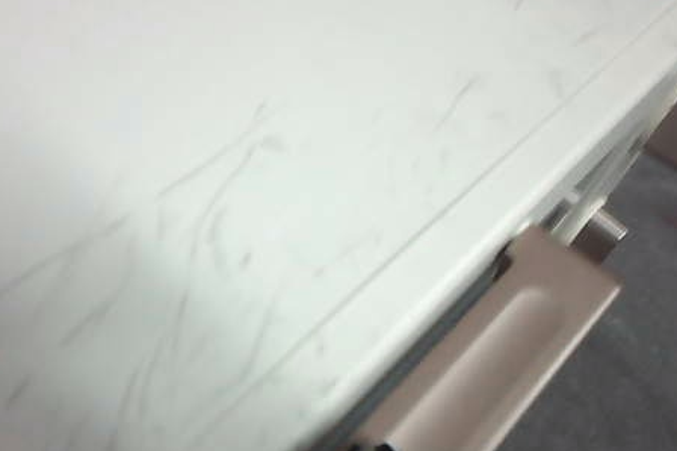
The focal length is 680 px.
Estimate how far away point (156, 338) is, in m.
0.12
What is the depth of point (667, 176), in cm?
45.8
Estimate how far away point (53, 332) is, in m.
0.12
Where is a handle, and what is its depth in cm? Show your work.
Position in the image: (511, 363)
Edge pixels: (451, 333), (534, 398)
Size in pixels = √((534 - 451)² + (398 - 333)²) = 105 px
Real size ≈ 2.2 cm
Depth = focal length · real size / size in pixels = 680 · 2.2 / 105 = 14.2 cm
